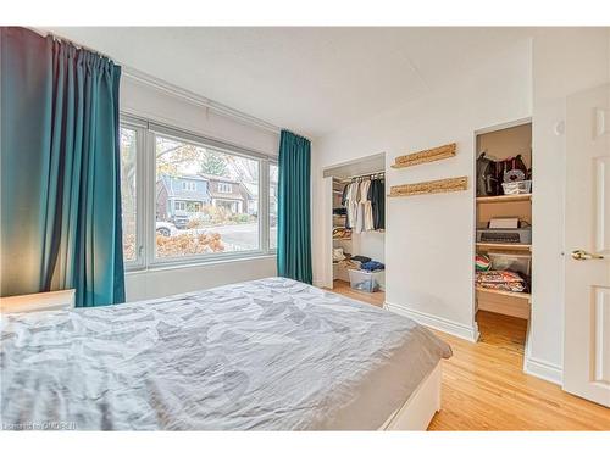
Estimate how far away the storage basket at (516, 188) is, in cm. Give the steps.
Edge pixels: (502, 189), (531, 186)
True size ≈ 24.6 cm
Size in pixels = sqrt((531 - 502)^2 + (189 - 186)^2) = 29 px
Focal length ≈ 240 px
Distance from the camera = focal length * true size / size in pixels = 240 * 24.6 / 29 = 203.6 cm
